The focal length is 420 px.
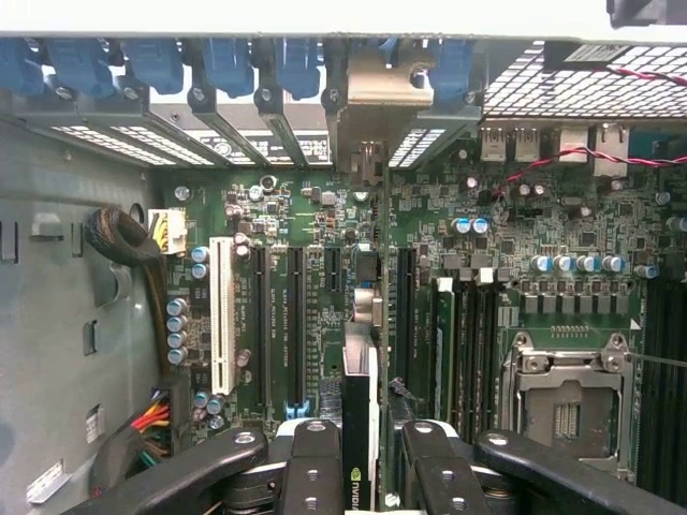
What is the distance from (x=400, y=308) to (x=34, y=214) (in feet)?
0.57

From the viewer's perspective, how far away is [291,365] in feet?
0.79

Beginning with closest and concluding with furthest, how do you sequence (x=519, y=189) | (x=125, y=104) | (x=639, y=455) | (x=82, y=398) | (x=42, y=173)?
(x=125, y=104), (x=42, y=173), (x=82, y=398), (x=519, y=189), (x=639, y=455)

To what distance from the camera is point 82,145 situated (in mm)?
164

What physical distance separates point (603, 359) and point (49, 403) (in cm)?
27.1

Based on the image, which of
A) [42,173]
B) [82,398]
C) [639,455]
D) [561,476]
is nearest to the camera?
[561,476]

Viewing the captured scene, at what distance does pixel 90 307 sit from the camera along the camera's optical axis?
0.18 m

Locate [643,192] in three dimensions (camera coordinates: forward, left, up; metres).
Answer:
(0.237, -0.170, 0.040)

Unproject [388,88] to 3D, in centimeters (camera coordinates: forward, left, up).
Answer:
(11.3, -1.2, 4.7)

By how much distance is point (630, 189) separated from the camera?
0.776 ft

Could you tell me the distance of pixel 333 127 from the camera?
0.14m

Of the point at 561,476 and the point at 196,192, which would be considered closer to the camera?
the point at 561,476

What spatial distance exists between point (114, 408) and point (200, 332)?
0.190 feet

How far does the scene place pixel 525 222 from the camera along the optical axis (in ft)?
0.78

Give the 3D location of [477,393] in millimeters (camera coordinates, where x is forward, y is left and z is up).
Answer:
(241, -77, -75)

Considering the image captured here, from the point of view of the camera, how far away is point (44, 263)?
15.3 cm

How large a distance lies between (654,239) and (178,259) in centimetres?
27.0

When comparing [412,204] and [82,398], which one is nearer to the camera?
[82,398]

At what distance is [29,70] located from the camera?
11.9 cm

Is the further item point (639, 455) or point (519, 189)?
point (639, 455)

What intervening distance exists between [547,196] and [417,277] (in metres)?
0.09

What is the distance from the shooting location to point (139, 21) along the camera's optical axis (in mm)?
85

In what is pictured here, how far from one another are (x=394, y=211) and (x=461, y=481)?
172 millimetres
